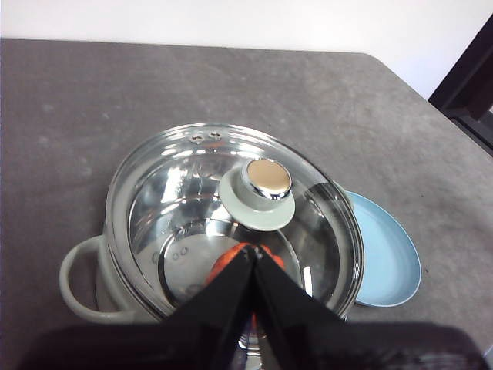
gap between jaw tips and the lid seen at (173, 220)?
[A] 20.1 inches [B] 43.0 inches [C] 91.7 inches [D] 9.4 inches
[D]
